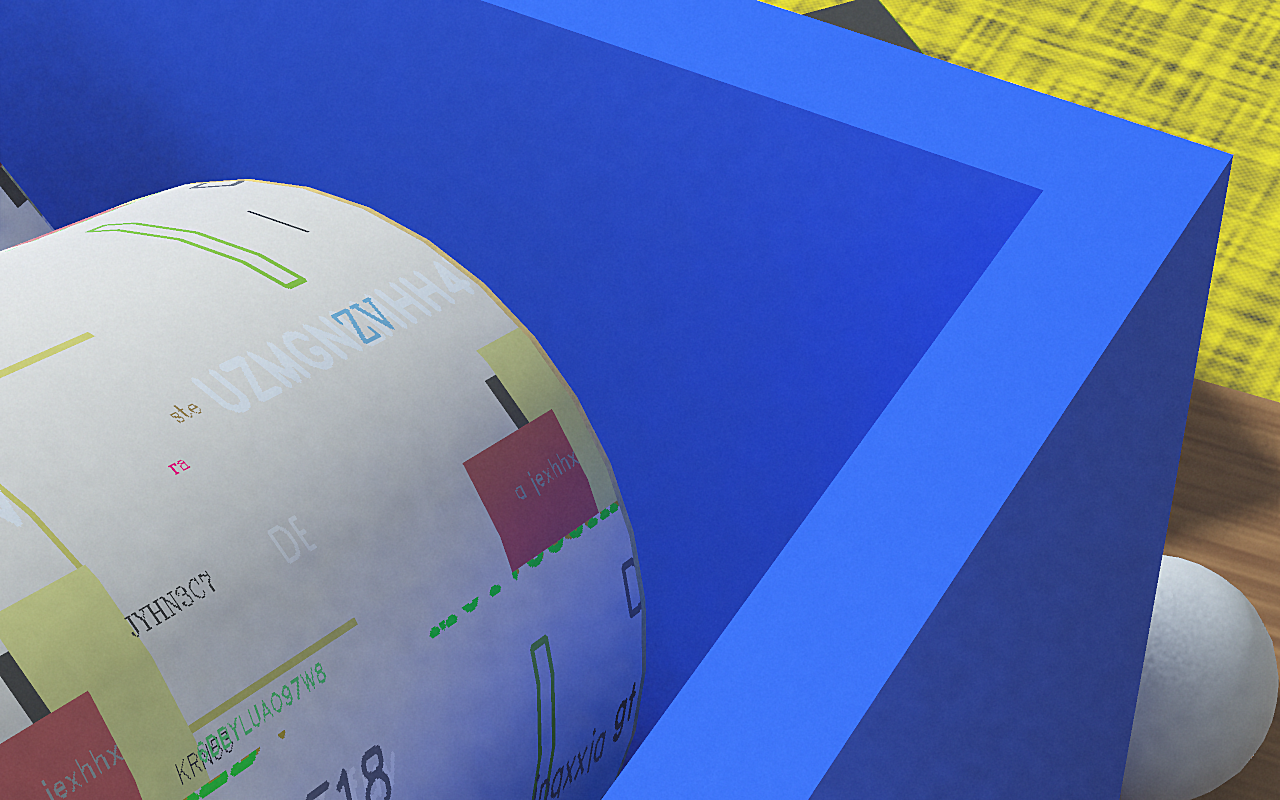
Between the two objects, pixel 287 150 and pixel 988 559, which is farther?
pixel 287 150

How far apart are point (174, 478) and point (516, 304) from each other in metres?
0.10

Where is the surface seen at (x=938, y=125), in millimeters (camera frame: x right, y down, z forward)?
(28, -25, 261)

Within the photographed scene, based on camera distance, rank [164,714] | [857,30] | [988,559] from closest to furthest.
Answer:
[164,714] < [988,559] < [857,30]

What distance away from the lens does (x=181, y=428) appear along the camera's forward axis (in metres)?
0.21

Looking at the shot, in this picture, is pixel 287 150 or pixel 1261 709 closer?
pixel 287 150

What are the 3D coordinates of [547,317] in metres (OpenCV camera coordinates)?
(-0.010, -0.009, 0.301)

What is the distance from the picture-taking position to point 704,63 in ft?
0.88

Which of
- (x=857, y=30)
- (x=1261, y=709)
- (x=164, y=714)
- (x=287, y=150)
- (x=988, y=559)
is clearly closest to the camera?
(x=164, y=714)

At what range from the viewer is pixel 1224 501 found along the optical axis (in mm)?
393

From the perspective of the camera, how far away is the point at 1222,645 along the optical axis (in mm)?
336

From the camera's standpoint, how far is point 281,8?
0.957ft

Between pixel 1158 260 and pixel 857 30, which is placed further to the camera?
pixel 857 30

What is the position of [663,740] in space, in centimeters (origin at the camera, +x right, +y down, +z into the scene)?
(0.2, 2.5, 20.9)

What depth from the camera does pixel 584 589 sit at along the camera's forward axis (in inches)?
9.38

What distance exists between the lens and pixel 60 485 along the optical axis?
19.8 centimetres

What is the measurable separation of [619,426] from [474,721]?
3.41 inches

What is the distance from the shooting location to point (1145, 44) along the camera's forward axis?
1.543 feet

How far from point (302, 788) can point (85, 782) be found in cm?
2.2

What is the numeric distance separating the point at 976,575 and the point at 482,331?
0.05 meters

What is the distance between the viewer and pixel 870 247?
270mm

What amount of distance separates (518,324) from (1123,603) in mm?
77

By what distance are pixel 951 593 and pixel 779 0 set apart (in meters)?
0.27
